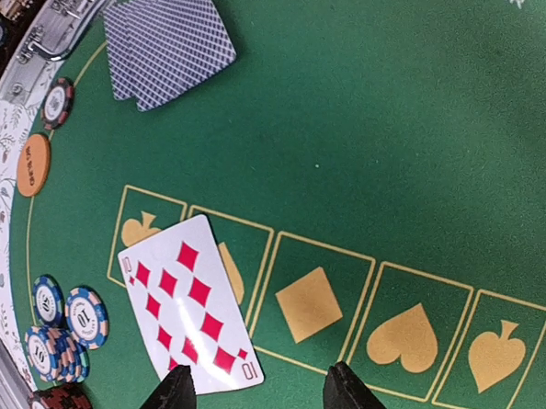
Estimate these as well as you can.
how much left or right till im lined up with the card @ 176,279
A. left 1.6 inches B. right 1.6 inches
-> A. left 1.6 inches
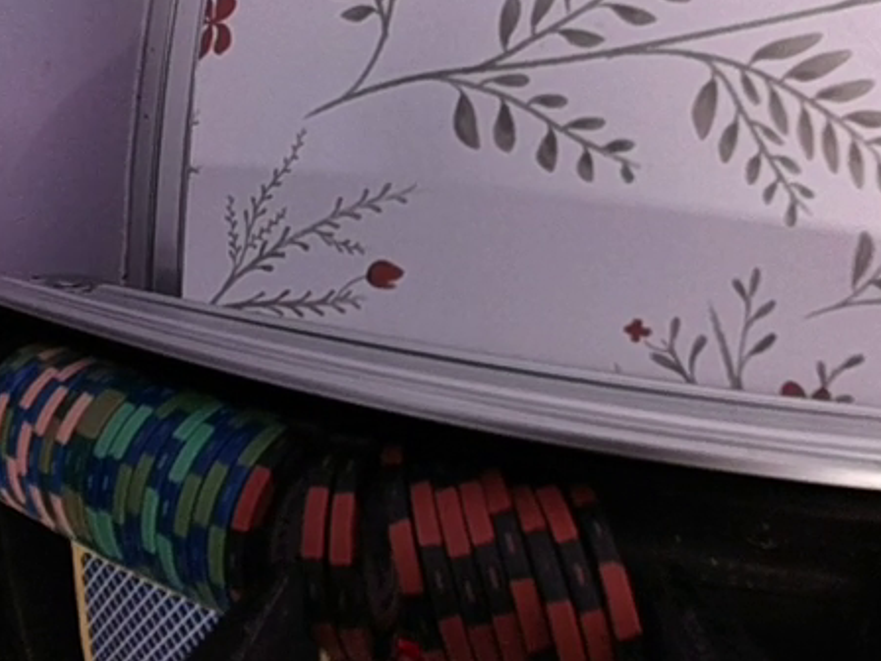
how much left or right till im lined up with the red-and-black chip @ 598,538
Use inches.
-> right 0.6 inches
